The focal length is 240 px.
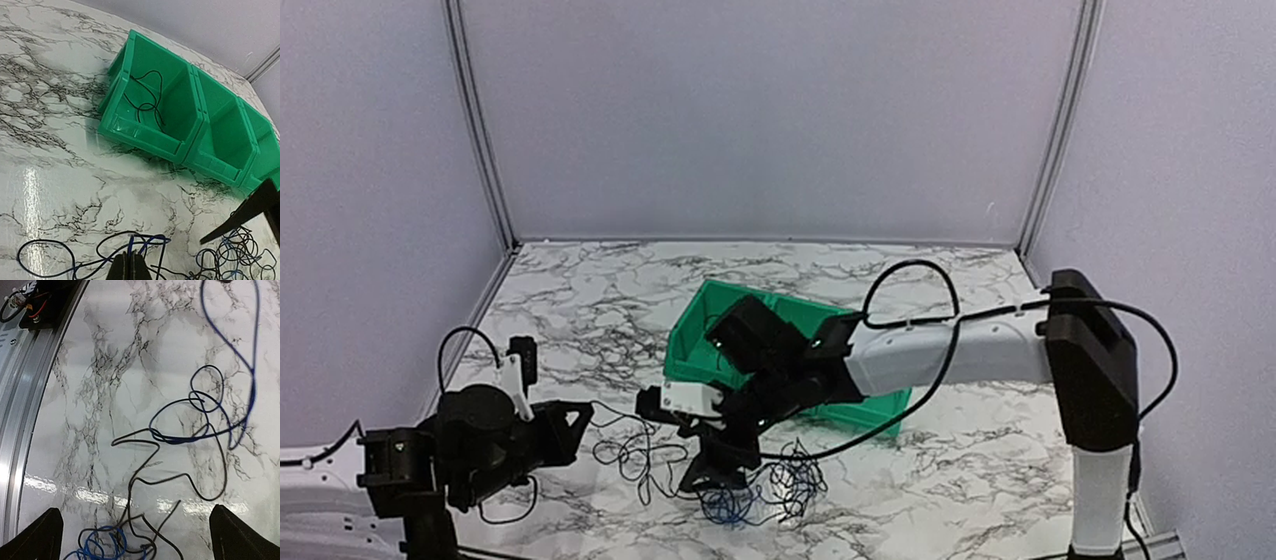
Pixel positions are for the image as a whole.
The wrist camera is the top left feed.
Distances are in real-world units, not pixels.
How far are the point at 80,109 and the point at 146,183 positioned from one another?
12.9 centimetres

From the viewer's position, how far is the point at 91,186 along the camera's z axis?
256mm

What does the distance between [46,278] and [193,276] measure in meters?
0.175

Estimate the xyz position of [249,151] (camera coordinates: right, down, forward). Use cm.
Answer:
(17.3, 1.8, 35.1)

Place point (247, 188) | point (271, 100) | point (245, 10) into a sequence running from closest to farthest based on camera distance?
point (247, 188) < point (245, 10) < point (271, 100)

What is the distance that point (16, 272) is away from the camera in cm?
16.4

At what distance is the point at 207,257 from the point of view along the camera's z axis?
0.285 m

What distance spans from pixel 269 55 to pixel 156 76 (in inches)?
26.85

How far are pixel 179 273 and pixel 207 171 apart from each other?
0.144 m

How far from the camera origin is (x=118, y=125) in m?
0.275

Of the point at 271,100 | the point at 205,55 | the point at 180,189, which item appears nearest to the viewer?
the point at 180,189

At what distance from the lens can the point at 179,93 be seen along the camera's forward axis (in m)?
0.371

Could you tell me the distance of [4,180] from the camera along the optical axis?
204 mm

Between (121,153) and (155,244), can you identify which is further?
(121,153)

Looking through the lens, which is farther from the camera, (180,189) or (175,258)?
(180,189)

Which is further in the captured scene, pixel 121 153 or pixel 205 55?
pixel 205 55

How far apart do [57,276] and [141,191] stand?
0.471ft

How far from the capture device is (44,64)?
319 mm

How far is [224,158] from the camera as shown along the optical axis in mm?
397

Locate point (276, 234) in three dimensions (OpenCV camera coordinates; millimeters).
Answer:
(131, 89, 191)

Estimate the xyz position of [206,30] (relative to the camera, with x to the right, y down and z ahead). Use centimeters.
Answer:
(21.0, -34.0, 67.3)

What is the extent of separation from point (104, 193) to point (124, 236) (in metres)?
0.052

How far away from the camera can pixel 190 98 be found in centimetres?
33.6
